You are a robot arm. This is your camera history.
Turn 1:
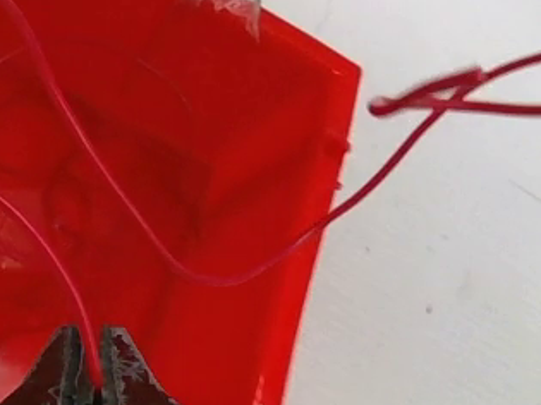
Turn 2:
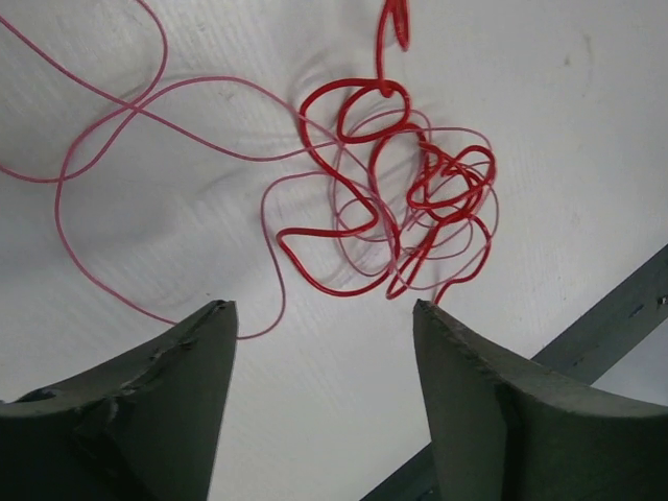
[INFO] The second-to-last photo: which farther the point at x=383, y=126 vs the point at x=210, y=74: The point at x=383, y=126
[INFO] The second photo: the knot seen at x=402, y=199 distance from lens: 22 centimetres
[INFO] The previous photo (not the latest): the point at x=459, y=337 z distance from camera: 34 centimetres
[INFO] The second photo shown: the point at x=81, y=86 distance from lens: 14 centimetres
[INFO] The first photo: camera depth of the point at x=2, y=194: 25 centimetres
